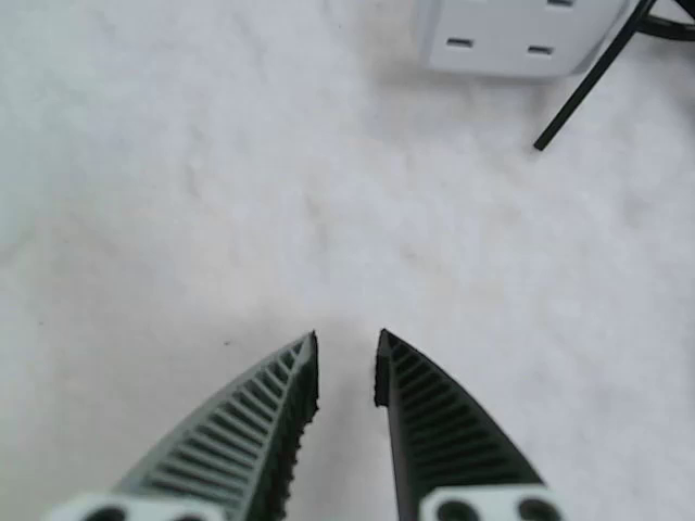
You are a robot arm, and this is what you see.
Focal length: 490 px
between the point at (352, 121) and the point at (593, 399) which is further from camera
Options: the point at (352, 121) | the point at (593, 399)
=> the point at (352, 121)
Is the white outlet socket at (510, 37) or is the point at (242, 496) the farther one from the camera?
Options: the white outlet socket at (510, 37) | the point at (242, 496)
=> the white outlet socket at (510, 37)
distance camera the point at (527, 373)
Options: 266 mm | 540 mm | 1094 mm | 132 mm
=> 132 mm
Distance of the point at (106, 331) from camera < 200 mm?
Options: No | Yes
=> Yes
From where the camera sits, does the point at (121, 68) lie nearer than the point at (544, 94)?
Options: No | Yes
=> No
